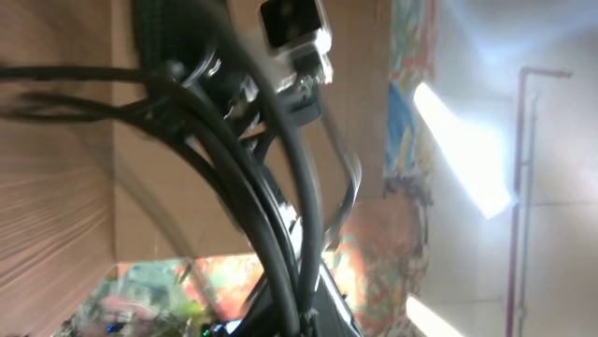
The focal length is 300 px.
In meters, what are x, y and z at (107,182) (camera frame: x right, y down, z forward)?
(-0.483, 0.032, 0.758)

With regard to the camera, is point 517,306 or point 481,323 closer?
point 517,306

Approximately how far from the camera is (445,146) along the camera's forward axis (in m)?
2.294

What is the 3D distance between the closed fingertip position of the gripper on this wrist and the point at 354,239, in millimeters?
2746

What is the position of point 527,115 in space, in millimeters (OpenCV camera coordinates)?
(1676, -395, 2205)

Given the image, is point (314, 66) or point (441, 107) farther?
point (441, 107)

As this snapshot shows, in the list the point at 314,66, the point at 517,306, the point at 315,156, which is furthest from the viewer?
the point at 517,306

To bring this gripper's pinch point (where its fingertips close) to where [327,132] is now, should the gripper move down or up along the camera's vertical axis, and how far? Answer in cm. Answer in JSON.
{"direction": "up", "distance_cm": 14.3}

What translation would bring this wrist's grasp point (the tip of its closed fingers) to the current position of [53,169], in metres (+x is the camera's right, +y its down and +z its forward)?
(-0.429, -0.033, 0.429)

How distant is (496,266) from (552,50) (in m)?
1.648

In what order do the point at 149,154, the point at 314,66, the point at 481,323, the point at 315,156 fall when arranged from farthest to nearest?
the point at 481,323 > the point at 315,156 > the point at 149,154 > the point at 314,66

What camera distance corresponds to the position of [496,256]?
2408 mm

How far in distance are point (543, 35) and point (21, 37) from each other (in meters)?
2.842

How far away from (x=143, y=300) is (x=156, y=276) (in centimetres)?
20.6

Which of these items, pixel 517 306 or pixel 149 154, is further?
pixel 517 306

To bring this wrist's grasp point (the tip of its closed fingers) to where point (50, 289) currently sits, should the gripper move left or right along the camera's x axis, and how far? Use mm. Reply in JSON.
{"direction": "left", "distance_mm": 434}

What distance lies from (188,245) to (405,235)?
7.764 ft

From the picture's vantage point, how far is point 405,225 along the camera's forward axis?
2.791 meters

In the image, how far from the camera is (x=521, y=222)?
7.385ft

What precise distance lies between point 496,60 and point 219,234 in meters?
2.606

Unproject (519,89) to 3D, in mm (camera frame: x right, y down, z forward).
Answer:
(1587, -577, 2167)

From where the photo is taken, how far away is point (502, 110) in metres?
2.398

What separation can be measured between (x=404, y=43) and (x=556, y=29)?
1.035 metres

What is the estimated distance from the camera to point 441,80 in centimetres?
269.2

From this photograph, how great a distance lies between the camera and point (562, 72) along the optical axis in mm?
2037

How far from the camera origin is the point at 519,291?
2.288 meters

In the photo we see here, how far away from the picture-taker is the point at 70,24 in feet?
1.879
